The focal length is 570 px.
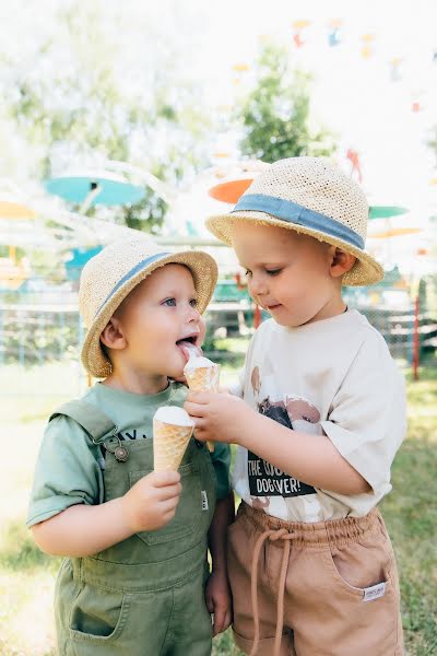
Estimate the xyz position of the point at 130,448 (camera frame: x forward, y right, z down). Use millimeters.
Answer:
(1544, -239, 328)

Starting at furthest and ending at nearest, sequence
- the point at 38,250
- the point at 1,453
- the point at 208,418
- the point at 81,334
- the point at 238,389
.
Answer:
the point at 38,250
the point at 81,334
the point at 1,453
the point at 238,389
the point at 208,418

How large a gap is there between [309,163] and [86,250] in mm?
8136

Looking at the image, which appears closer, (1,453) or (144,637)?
(144,637)

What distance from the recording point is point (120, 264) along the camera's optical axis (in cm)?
162

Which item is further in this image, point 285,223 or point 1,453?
point 1,453

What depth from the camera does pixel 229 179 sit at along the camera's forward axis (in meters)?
6.06

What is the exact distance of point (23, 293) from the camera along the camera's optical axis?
36.2ft

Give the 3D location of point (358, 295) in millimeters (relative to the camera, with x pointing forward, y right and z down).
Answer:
(12664, 3129, -718)

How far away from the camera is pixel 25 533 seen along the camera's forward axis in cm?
354

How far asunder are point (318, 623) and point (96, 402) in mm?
897

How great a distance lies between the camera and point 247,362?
1961 millimetres

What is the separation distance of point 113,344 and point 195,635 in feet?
2.94

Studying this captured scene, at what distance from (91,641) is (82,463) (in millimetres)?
495

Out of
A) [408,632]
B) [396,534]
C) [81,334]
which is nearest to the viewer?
[408,632]

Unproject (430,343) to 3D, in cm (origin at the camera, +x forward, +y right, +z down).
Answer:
(1264, 473, 35)

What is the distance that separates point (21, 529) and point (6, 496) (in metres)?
0.73

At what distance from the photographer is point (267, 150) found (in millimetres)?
20656

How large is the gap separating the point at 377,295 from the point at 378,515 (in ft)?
37.4

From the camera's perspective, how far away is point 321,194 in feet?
5.09

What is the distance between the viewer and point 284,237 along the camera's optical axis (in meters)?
1.58

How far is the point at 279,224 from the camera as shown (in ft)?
4.94

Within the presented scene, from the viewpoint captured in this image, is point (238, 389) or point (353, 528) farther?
point (238, 389)
